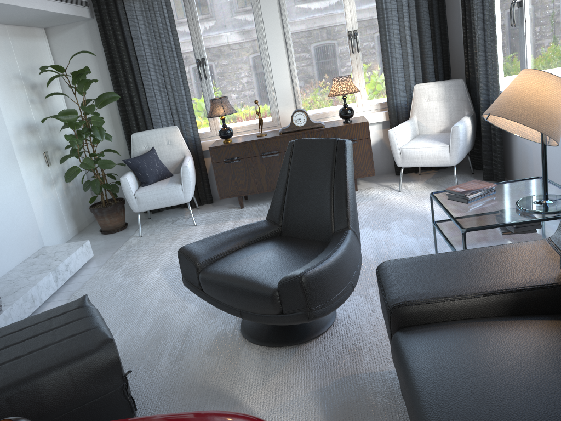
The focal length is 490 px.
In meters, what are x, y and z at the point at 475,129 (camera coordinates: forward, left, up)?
(4.05, -1.62, 0.52)

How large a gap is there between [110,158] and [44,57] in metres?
1.09

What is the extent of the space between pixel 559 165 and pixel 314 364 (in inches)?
82.0

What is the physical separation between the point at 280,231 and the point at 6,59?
9.38ft

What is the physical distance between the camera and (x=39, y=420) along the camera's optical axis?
1646 mm

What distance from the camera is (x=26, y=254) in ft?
11.8

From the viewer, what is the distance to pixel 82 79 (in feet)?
13.5

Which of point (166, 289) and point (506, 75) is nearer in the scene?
point (166, 289)

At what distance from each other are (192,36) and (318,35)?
115 centimetres

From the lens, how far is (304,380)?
1.93 metres

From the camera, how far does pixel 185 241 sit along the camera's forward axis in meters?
3.80

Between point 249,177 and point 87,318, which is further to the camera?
point 249,177

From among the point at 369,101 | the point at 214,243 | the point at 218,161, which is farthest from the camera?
the point at 369,101

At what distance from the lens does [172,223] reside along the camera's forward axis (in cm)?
433

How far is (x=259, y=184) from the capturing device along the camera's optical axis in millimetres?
4312

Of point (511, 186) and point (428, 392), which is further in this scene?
point (511, 186)

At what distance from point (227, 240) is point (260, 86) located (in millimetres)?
2464

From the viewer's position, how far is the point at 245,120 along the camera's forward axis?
4.68 metres

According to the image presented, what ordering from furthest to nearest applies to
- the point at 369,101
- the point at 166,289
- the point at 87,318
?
the point at 369,101, the point at 166,289, the point at 87,318

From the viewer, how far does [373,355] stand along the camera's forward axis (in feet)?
6.60

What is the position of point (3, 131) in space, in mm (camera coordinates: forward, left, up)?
(3558, 2034, 437)

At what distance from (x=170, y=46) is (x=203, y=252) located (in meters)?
2.68

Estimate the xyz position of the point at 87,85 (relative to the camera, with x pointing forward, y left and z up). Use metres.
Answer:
(3.93, 1.56, 0.86)
